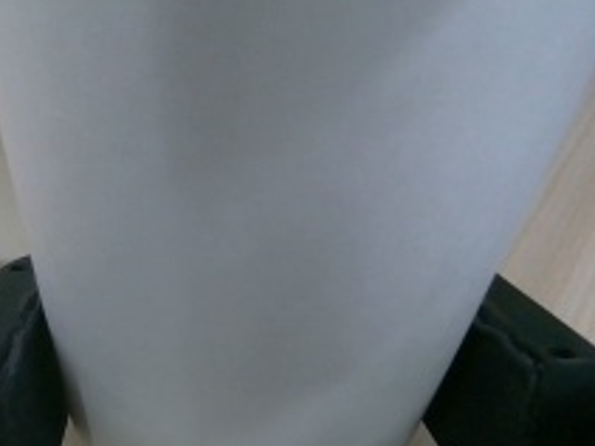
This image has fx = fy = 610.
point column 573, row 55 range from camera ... 5.1 centimetres.
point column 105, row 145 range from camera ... 4.9 centimetres.
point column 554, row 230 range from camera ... 15.1 centimetres.
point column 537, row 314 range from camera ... 8.4 centimetres.
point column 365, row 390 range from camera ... 7.0 centimetres.
